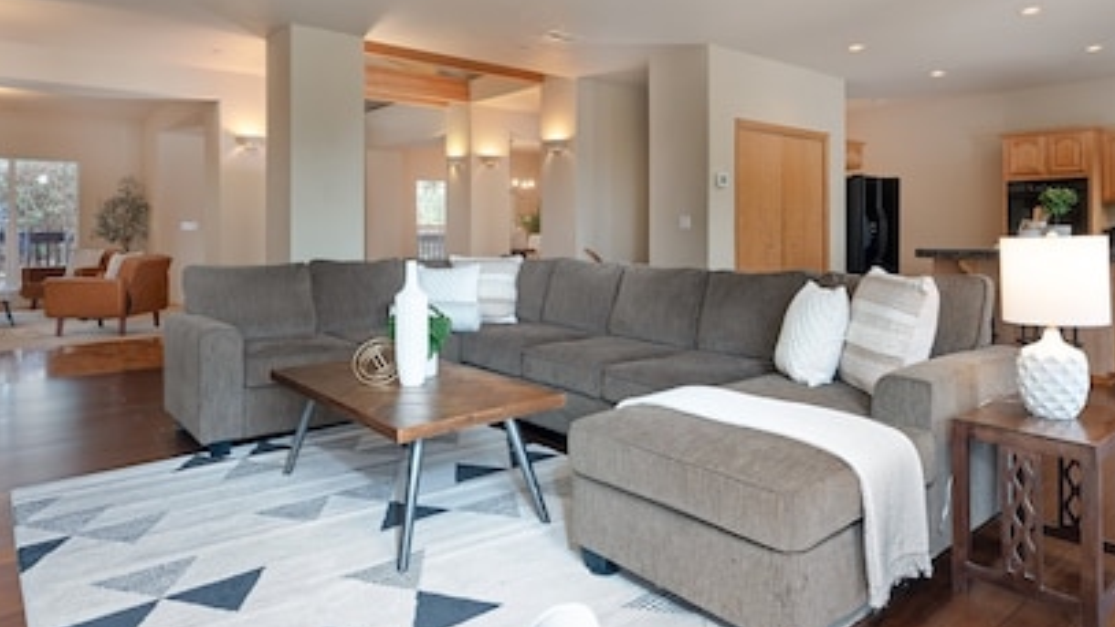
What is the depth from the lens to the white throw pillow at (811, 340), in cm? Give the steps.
Opposite edges: (822, 284), (799, 384)
True span across the view ≈ 38.2 cm
Span in the image = √((822 − 799)² + (384 − 284)²) = 103 px
Focal length ≈ 740 px
Depth = focal length × true span / span in the image = 740 × 38.2 / 103 = 274.4 cm
